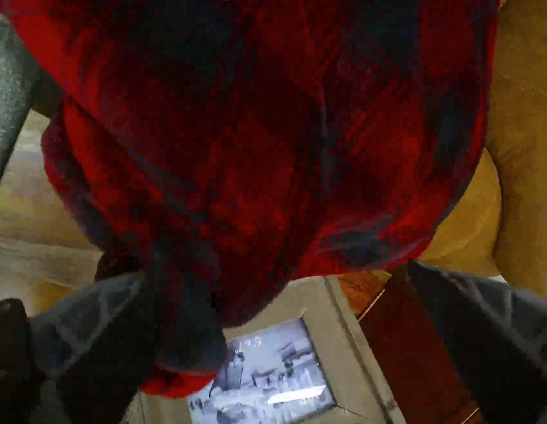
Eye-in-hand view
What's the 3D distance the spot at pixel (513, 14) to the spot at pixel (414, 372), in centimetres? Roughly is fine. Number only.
121
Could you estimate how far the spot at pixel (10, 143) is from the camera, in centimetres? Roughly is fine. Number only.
27
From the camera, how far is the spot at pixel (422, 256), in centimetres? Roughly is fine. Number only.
56
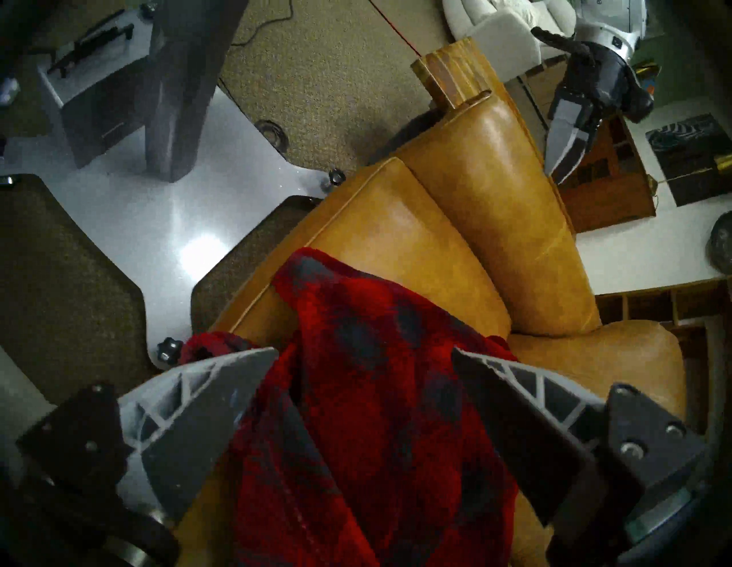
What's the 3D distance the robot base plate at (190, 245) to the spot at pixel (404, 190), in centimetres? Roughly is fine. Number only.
53
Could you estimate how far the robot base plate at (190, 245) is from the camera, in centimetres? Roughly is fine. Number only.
65
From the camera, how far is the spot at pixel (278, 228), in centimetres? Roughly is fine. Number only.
87
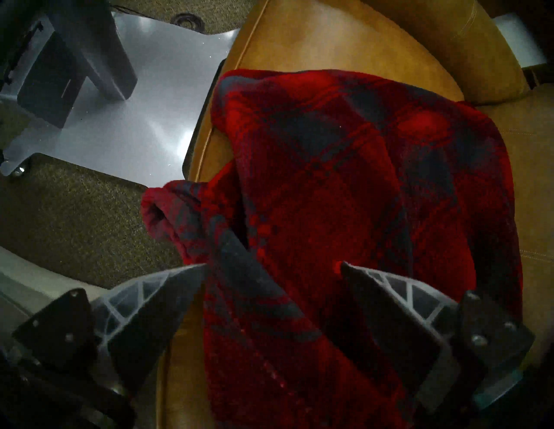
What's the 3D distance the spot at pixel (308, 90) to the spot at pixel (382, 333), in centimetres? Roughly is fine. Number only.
19
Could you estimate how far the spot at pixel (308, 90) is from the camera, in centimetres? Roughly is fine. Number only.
18
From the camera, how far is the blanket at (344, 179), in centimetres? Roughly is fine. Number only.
14
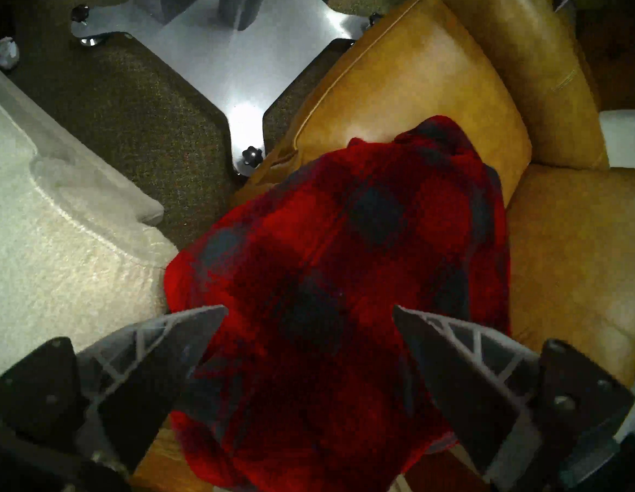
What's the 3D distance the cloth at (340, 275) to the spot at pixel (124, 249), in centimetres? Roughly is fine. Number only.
22
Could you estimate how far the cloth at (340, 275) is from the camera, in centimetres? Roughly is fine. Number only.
22
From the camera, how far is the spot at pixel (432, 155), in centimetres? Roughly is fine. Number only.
27
